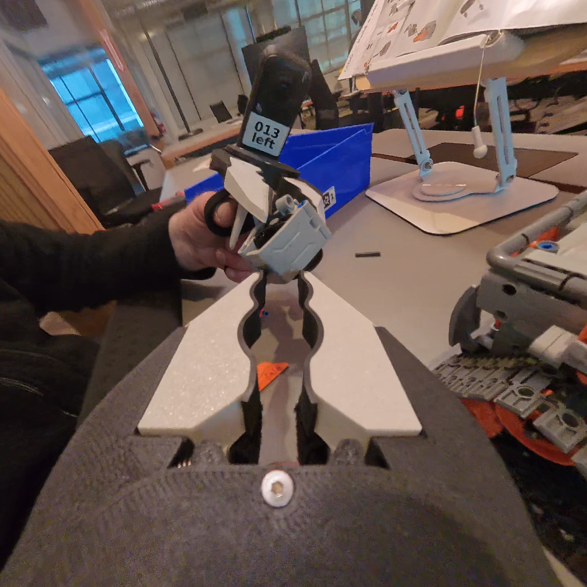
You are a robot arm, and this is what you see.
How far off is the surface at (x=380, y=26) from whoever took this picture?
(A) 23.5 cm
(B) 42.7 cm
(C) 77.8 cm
B
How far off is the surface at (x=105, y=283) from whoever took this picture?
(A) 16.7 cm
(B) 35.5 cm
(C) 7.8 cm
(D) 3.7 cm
B
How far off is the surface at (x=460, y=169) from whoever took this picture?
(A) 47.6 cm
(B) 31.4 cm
A
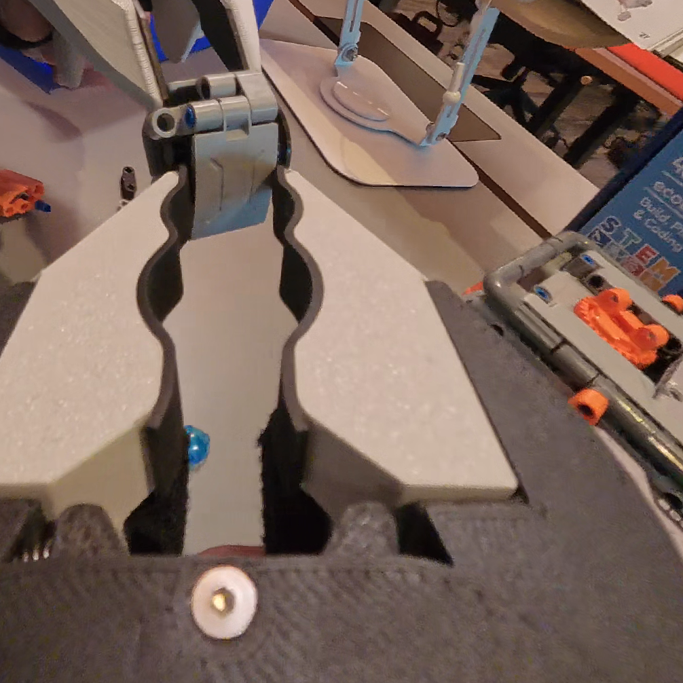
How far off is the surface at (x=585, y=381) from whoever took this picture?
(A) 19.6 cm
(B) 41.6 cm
A
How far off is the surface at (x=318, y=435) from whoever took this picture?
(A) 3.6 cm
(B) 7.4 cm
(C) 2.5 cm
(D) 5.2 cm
B
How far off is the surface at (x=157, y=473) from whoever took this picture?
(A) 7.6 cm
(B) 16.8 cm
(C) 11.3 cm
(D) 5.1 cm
A
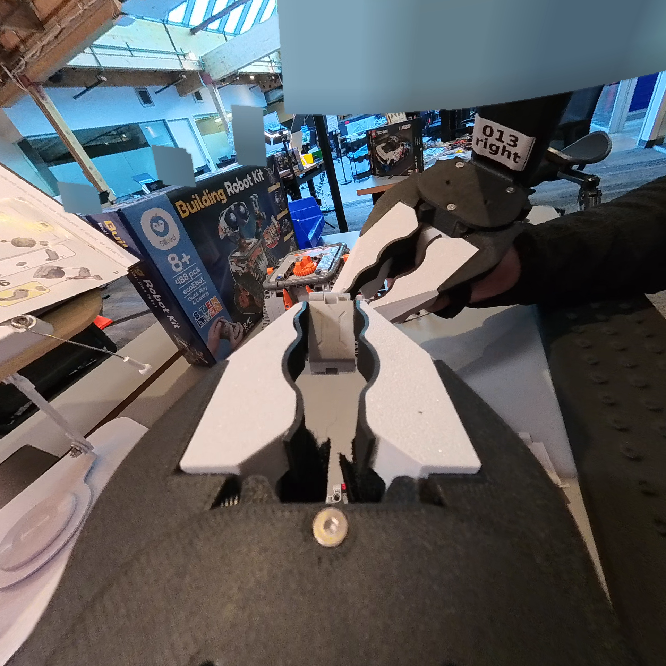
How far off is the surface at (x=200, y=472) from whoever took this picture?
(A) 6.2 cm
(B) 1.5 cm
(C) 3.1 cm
A
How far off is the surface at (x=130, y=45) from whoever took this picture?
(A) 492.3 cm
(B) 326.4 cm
A
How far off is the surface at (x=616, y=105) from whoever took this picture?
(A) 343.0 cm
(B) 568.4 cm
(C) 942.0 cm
A
